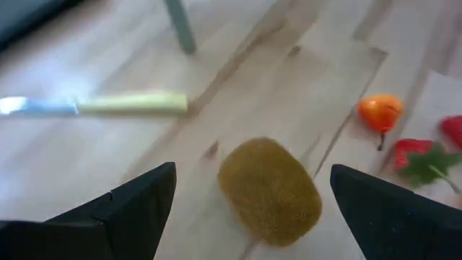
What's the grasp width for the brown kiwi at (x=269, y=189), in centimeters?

5.1 cm

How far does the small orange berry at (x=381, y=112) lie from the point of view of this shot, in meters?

0.189 m

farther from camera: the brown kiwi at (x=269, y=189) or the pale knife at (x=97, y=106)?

the pale knife

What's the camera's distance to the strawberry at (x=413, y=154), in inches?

6.7 in

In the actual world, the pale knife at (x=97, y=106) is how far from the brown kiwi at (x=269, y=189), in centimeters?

18.3 cm

